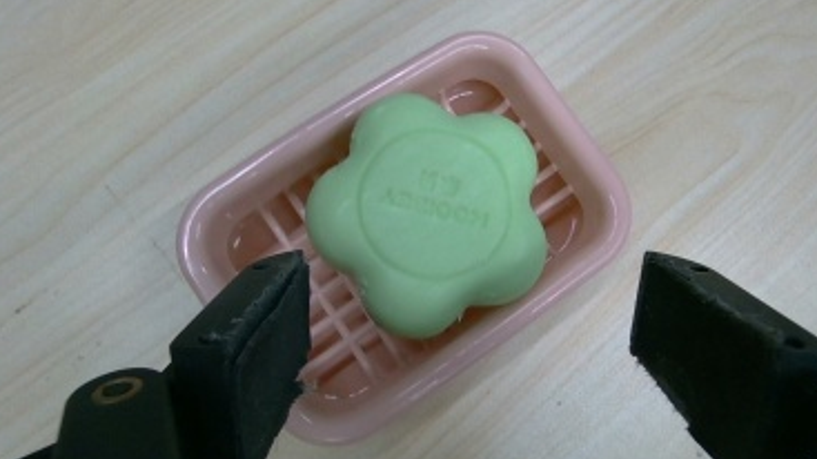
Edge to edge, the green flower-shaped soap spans 6.1 cm.
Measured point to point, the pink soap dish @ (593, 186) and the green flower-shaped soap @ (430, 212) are 6.0 cm apart.
